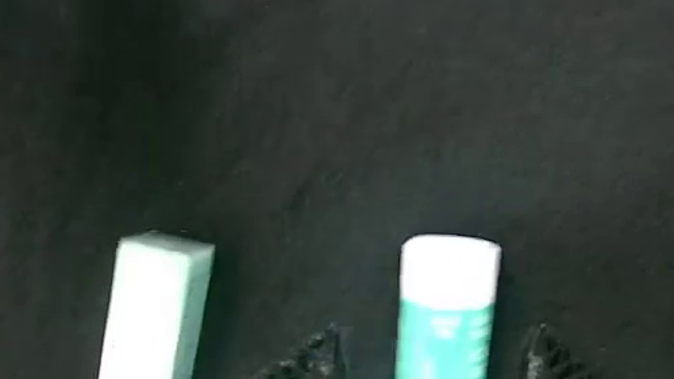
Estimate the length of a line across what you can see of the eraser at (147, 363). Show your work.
Physical size ~ 2.1 cm
Edge pixels: (100, 355), (191, 371)
Apparent size = sqrt((191 - 100)**2 + (371 - 355)**2) = 92 px
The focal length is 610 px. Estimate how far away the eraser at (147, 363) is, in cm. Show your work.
Depth = focal length * physical size / apparent size = 610 * 2.1 / 92 = 13.9 cm
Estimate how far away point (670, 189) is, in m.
0.14
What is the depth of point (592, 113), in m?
0.14
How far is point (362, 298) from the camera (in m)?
0.15
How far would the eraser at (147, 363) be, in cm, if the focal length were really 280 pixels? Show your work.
Depth = focal length * physical size / apparent size = 280 * 2.1 / 92 = 6.4 cm
